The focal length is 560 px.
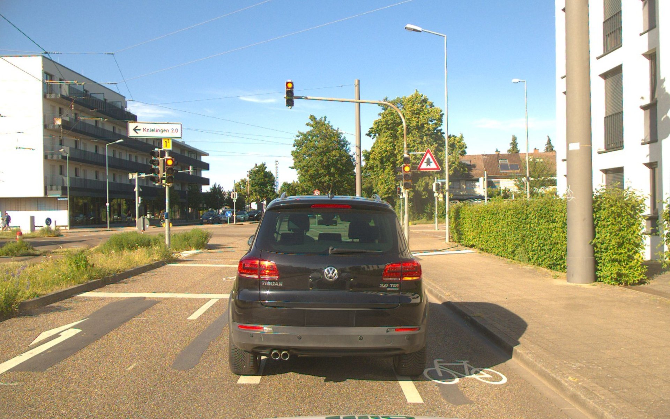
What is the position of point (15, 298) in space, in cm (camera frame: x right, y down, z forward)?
(-473, 127, 820)

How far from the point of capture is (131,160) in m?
78.0

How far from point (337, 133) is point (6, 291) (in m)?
59.1

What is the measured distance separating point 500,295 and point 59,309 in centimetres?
707

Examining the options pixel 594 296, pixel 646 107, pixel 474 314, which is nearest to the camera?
pixel 474 314

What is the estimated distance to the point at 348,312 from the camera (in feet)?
15.4

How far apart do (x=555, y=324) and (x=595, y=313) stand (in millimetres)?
1032

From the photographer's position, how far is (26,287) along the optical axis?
9430 millimetres

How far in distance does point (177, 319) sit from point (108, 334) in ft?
4.04

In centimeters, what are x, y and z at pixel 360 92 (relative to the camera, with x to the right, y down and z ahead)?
(182, -1000, 5191)

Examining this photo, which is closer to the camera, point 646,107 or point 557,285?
point 557,285

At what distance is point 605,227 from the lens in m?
10.9

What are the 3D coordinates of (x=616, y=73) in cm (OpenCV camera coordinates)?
(843, -387, 1725)

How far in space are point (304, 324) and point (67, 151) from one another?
206ft

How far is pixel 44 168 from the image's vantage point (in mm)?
55519

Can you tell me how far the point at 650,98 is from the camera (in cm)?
1541

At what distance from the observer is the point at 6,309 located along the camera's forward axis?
777 cm

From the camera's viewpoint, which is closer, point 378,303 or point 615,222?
point 378,303

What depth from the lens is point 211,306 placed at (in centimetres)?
904

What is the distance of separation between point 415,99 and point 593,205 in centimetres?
4279

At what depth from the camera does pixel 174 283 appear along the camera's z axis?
11614 mm

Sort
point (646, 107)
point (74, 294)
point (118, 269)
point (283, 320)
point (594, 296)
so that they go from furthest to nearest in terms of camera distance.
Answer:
point (646, 107), point (118, 269), point (74, 294), point (594, 296), point (283, 320)
